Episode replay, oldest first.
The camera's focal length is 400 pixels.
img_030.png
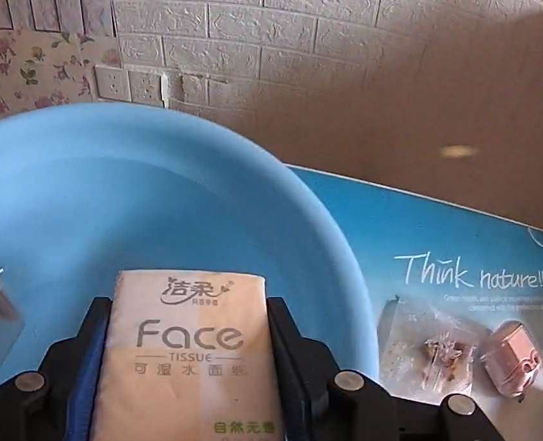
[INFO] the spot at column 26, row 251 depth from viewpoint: 21.0 cm.
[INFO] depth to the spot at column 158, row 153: 20.1 cm.
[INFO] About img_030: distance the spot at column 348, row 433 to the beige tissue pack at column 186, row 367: 4.5 cm.
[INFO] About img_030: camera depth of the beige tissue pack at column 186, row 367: 9.2 cm.
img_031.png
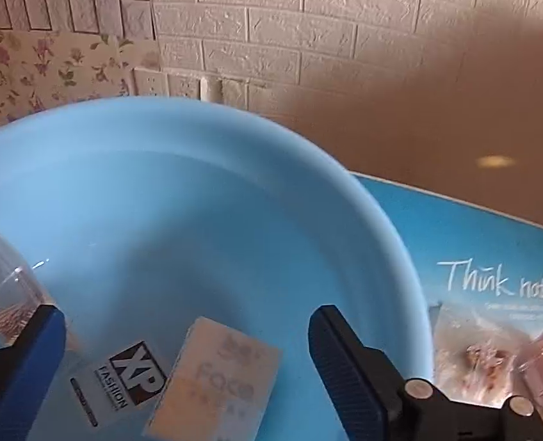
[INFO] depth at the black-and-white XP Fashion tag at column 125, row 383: 18.6 cm.
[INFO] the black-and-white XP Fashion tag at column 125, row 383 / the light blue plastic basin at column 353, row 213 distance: 14.4 cm.
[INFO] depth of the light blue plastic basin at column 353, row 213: 15.8 cm.
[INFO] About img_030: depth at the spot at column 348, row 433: 6.8 cm.
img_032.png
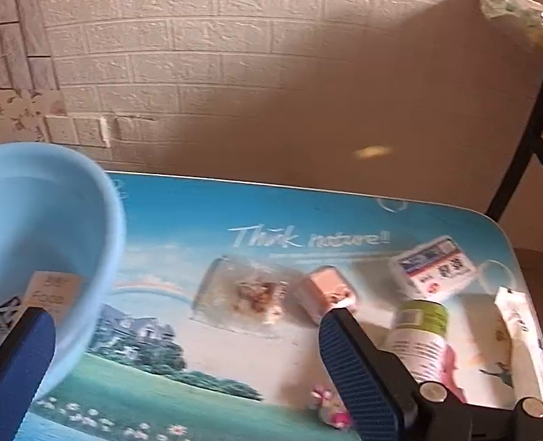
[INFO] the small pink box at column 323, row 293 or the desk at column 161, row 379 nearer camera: The desk.
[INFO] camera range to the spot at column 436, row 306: 26.3 cm.
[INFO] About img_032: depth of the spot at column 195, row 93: 80.1 cm.
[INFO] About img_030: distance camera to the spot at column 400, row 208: 31.3 cm.
